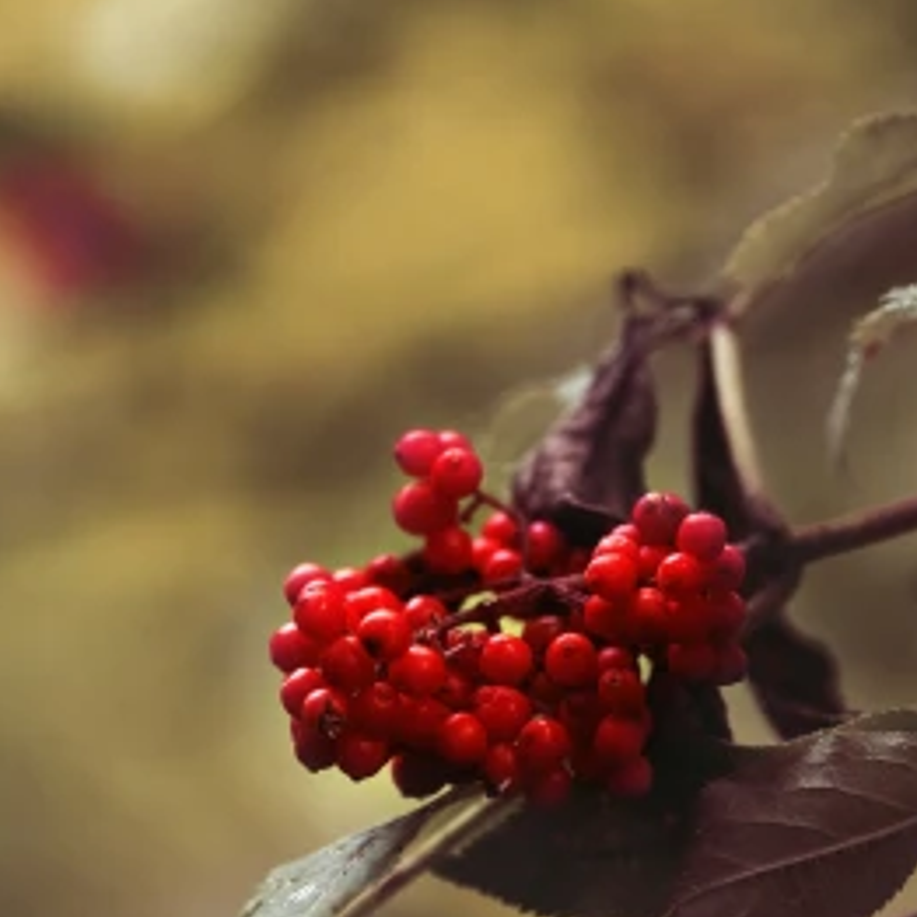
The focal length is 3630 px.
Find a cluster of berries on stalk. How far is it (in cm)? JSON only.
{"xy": [505, 638], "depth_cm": 42.9}
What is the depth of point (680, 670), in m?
0.429
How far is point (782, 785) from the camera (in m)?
0.413
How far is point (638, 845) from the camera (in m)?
0.422
